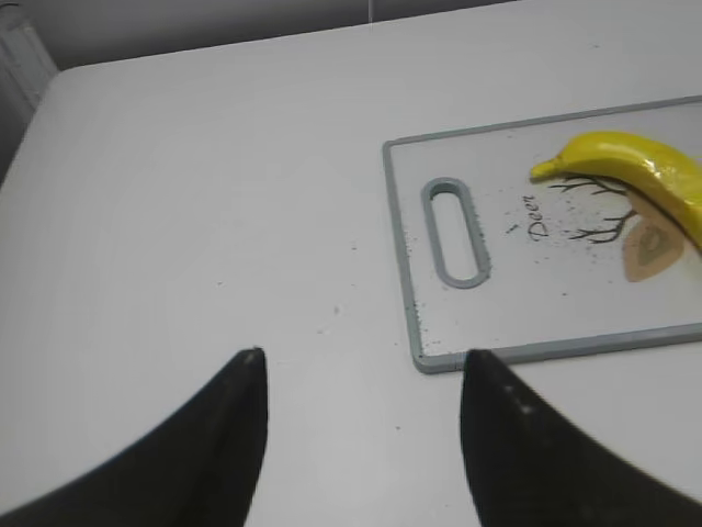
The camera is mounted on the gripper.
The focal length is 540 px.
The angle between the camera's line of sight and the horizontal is 54 degrees.
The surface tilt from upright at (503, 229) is 89 degrees.
